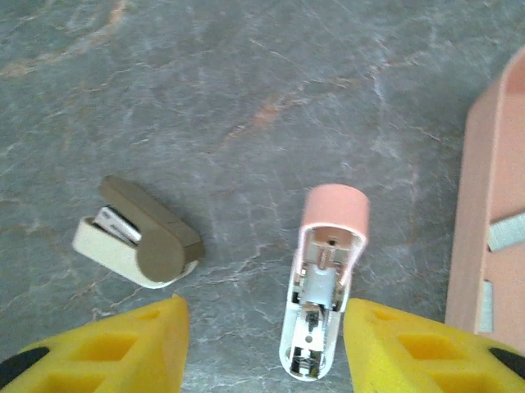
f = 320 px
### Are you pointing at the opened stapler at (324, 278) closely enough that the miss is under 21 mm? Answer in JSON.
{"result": false}

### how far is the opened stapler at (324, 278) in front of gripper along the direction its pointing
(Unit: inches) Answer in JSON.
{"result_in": 1.9}

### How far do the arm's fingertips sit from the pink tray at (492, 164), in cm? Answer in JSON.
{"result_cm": 10.0}

